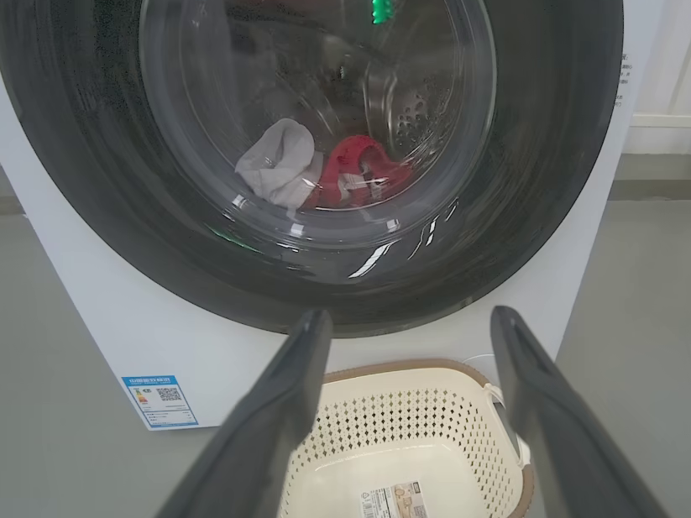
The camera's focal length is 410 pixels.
[request] Which of pixel (265, 331) or pixel (498, 136) is the shorter distance from the camera?
[reply] Pixel (498, 136)
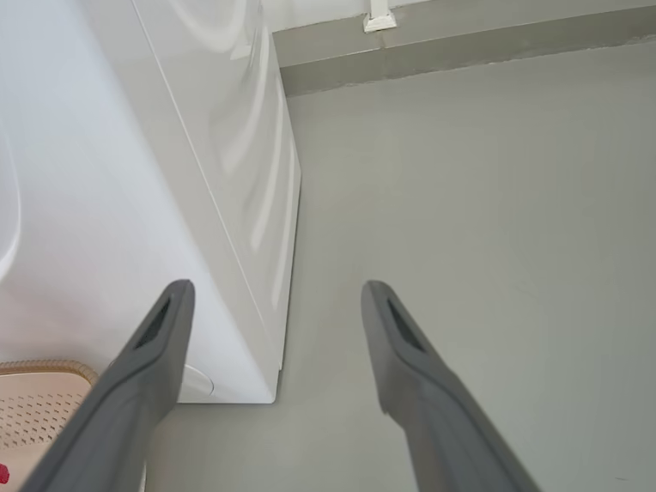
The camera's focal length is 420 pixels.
[request] Which of pixel (604, 46) or pixel (440, 216) is the shorter distance from the camera?
[reply] Pixel (440, 216)
